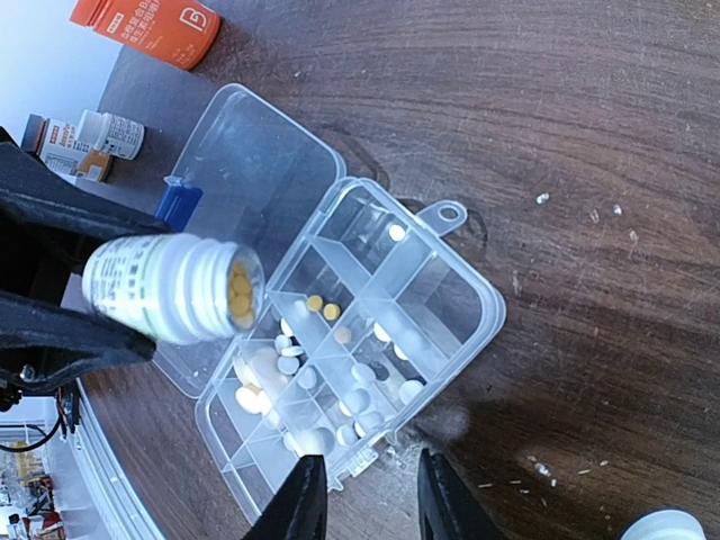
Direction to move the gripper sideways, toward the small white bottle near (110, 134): left.
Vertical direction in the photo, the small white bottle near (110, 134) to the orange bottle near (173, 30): up.
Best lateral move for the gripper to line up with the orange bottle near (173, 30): left.
